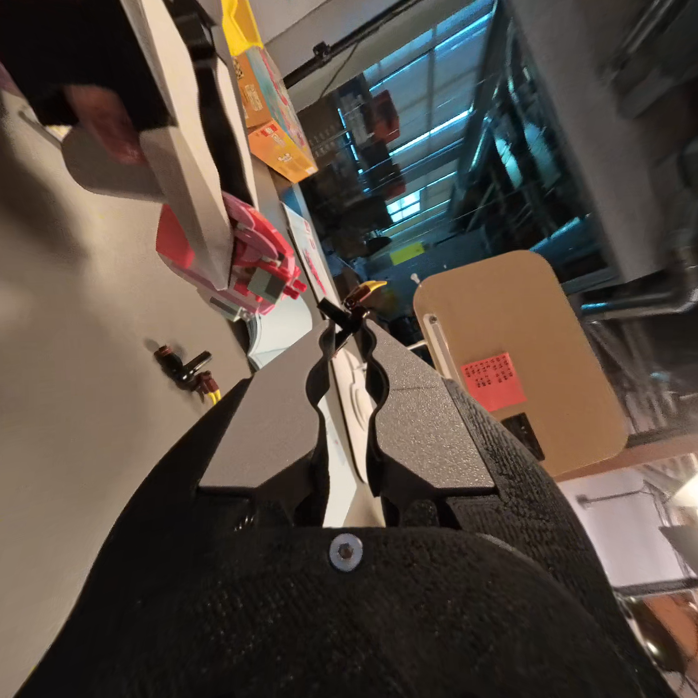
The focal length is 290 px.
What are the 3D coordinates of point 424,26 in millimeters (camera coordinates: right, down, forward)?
(715, -3041, 2761)

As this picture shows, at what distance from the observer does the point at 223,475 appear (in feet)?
0.219

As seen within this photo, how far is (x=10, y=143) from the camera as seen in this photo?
0.137m

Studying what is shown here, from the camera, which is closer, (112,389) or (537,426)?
(112,389)

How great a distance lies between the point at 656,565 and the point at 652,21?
581.0 cm

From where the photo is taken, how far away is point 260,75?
384mm

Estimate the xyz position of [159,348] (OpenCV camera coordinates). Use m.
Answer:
(-0.110, 0.000, 0.170)

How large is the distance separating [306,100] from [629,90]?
2772 millimetres

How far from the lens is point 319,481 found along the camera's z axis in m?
0.078

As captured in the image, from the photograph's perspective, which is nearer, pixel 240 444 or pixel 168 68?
pixel 240 444

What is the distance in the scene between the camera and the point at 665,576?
3.884m

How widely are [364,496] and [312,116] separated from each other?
3.981 metres

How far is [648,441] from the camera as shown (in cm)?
234.8

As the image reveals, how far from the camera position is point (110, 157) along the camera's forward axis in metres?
0.117

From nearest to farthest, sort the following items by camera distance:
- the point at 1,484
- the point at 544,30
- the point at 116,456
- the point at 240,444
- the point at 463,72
the point at 240,444 → the point at 1,484 → the point at 116,456 → the point at 544,30 → the point at 463,72

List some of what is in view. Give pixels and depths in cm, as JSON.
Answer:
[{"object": "tan board", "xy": [529, 340], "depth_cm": 45.5}]

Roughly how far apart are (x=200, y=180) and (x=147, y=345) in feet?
0.329

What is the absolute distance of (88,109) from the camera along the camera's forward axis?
0.337ft
